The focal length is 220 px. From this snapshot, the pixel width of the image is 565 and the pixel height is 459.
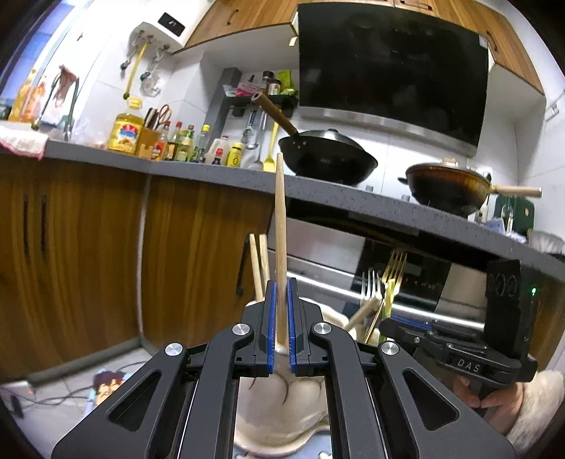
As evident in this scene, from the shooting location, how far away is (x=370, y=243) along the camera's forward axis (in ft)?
1.301

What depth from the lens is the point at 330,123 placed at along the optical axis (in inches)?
37.90

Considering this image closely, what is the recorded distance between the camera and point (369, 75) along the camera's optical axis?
70.4 cm

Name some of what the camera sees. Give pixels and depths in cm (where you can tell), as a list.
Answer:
- cream ceramic holder (283,406): 11.0 cm
- grey countertop (212,172): 48.6 cm
- wooden chopstick (280,225)

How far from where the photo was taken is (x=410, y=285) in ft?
1.208

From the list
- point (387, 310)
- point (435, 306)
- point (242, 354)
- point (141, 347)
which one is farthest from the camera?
point (141, 347)

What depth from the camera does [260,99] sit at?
0.439 metres

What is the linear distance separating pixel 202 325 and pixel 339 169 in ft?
2.046

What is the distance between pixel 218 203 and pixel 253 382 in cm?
45.4

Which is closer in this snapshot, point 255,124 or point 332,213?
point 332,213

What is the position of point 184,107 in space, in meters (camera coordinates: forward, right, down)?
(0.943, -0.531, -0.679)

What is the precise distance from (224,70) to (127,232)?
1.150 m

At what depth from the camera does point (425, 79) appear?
1.967ft

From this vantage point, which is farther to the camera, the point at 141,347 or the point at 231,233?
the point at 141,347

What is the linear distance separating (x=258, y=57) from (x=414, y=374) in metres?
1.355

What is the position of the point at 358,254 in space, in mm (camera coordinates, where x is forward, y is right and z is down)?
(403, 146, 40)

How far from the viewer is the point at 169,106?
87.6 cm

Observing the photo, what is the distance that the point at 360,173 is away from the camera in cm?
66.5
